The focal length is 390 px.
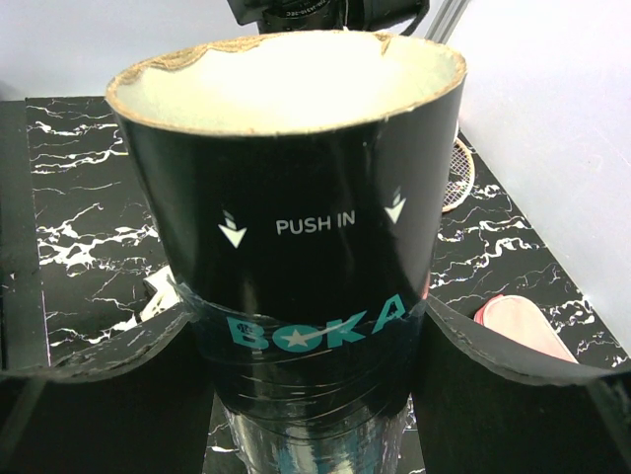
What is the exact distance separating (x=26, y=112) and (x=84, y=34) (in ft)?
0.418

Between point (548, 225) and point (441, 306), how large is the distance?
62.5cm

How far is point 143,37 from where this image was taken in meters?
0.534

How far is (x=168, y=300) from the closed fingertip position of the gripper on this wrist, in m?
0.269

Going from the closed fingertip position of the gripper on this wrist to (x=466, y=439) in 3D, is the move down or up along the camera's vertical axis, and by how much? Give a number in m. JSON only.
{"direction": "down", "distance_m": 0.022}

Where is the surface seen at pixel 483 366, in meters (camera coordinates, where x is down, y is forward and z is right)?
(0.023, 0.072, 0.031)

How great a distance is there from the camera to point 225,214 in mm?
60

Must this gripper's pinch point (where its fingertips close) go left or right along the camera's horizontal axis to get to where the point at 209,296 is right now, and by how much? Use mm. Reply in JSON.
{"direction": "left", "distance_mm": 19}

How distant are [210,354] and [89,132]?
522 millimetres

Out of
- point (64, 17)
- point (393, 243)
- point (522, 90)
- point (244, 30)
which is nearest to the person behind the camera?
point (393, 243)

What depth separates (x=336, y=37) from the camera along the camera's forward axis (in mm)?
94

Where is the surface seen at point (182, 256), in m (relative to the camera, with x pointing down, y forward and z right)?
(0.003, 0.071, -0.025)

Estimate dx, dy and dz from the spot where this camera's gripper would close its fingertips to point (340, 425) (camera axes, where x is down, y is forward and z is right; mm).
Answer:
(27, -53, 7)

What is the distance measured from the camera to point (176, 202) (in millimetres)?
62

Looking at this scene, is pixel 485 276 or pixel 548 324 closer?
pixel 548 324

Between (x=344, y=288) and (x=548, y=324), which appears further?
(x=548, y=324)

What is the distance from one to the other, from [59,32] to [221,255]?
0.601 meters

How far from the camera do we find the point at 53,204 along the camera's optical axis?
43.4cm

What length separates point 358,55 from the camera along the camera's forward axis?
91 millimetres

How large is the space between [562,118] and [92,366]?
686 mm

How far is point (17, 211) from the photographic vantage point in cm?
42.3

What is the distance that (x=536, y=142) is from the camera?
0.623 m

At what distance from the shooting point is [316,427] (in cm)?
9.5

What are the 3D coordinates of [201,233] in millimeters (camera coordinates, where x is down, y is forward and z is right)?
(-1, 64, -20)

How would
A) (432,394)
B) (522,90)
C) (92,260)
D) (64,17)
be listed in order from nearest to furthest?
1. (432,394)
2. (92,260)
3. (64,17)
4. (522,90)

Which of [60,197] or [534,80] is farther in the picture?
[534,80]

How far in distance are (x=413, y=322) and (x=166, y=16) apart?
588mm
